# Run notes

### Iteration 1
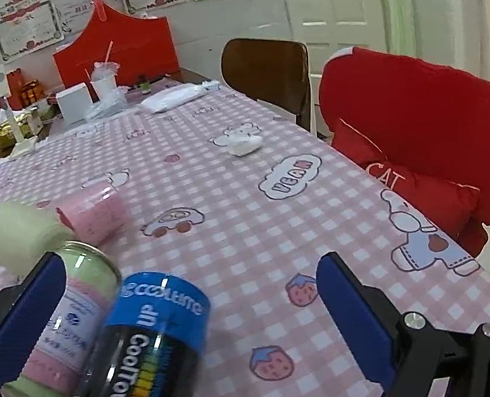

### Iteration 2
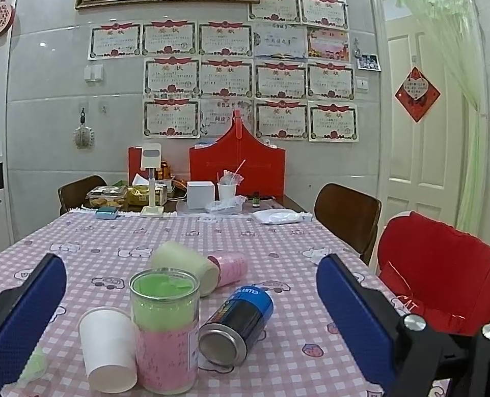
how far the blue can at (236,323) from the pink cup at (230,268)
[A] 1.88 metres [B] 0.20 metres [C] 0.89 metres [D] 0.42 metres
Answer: B
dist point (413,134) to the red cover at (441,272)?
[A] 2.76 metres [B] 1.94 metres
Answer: B
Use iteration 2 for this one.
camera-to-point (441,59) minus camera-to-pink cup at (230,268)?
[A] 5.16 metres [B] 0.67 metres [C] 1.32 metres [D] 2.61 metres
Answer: C
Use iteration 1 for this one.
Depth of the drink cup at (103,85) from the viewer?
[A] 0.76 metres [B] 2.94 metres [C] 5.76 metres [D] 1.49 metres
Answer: A
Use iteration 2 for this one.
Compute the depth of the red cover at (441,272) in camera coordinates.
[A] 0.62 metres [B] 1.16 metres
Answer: A
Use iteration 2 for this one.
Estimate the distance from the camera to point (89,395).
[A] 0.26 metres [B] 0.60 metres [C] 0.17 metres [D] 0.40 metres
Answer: A
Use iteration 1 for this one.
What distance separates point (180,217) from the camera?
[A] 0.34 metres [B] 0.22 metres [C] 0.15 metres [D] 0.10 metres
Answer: A
